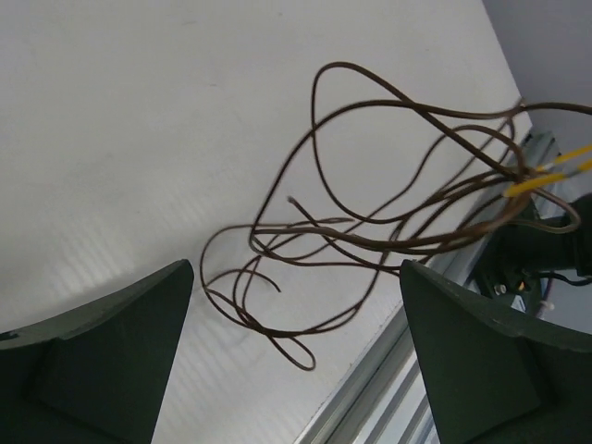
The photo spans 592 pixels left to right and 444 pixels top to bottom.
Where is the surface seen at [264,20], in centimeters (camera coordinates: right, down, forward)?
(-2.6, -15.9, 27.7)

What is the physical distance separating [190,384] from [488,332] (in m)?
0.171

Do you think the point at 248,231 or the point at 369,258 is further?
the point at 369,258

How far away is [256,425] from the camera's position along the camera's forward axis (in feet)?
0.725

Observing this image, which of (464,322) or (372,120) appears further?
(372,120)

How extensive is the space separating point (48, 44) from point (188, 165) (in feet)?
0.299

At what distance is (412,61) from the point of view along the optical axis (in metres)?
0.397

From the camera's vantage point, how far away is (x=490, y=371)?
0.079m

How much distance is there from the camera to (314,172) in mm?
283

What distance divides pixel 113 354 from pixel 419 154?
351mm

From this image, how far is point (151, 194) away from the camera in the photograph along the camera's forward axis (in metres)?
0.205

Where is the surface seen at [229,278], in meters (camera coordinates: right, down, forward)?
(-0.042, 0.032, 0.226)

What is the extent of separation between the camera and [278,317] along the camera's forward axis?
0.243m

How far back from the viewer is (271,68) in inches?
10.79

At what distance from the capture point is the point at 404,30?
0.398 m

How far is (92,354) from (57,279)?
116 mm

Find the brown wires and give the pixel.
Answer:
[370, 235]

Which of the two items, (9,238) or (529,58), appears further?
(529,58)

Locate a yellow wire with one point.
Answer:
(536, 184)
